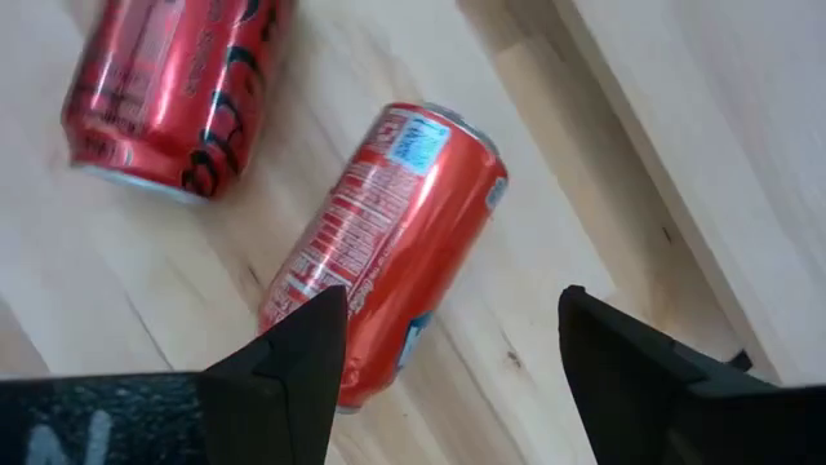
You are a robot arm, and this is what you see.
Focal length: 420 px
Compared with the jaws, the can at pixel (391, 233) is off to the left.
